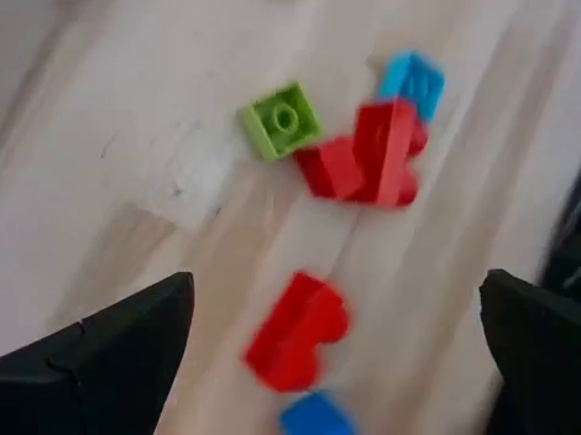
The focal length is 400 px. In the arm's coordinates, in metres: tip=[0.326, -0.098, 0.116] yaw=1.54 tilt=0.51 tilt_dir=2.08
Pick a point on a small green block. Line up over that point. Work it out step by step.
Small green block: at (279, 120)
Going straight down, the gripper lands at: (219, 231)
Gap right in the picture ≈ 0.031 m
Gap up in the picture ≈ 0.061 m
Picture right, in the arm's axes = (cos(yaw), sin(yaw)) = (cos(1.54), sin(1.54)) = (0.031, 1.000)
Picture up, in the arm's axes = (-sin(yaw), cos(yaw)) = (-1.000, 0.031)
Move = gap right · picture right + gap up · picture up = 0.031 · (0.031, 1.000) + 0.061 · (-1.000, 0.031) = (-0.060, 0.033) m
New position = tip + move = (0.326, -0.098) + (-0.060, 0.033) = (0.266, -0.065) m
Distance to move = √((-0.060)² + 0.033²) = 0.068 m
Lined up before the move (within 0.02 m)? 0.068 ≥ 0.02, so no
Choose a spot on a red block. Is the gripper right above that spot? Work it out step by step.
Red block: at (308, 321)
Going straight down, the gripper lands at: (219, 231)
Gap right in the picture ≈ 0.039 m
Gap up in the picture ≈ -0.047 m
Picture right, in the arm's axes = (cos(yaw), sin(yaw)) = (cos(1.54), sin(1.54)) = (0.031, 1.000)
Picture up, in the arm's axes = (-sin(yaw), cos(yaw)) = (-1.000, 0.031)
Move = gap right · picture right + gap up · picture up = 0.039 · (0.031, 1.000) + (-0.047) · (-1.000, 0.031) = (0.048, 0.038) m
New position = tip + move = (0.326, -0.098) + (0.048, 0.038) = (0.374, -0.060) m
Distance to move = √(0.048² + 0.038²) = 0.061 m
Lined up (within 0.02 m)? 0.061 ≥ 0.02, so no
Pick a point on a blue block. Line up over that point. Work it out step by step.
Blue block: at (412, 82)
Going straight down, the gripper lands at: (219, 231)
Gap right in the picture ≈ 0.114 m
Gap up in the picture ≈ 0.088 m
Picture right, in the arm's axes = (cos(yaw), sin(yaw)) = (cos(1.54), sin(1.54)) = (0.031, 1.000)
Picture up, in the arm's axes = (-sin(yaw), cos(yaw)) = (-1.000, 0.031)
Move = gap right · picture right + gap up · picture up = 0.114 · (0.031, 1.000) + 0.088 · (-1.000, 0.031) = (-0.084, 0.117) m
New position = tip + move = (0.326, -0.098) + (-0.084, 0.117) = (0.242, 0.019) m
Distance to move = √((-0.084)² + 0.117²) = 0.144 m
Lined up before the move (within 0.02 m)? 0.144 ≥ 0.02, so no
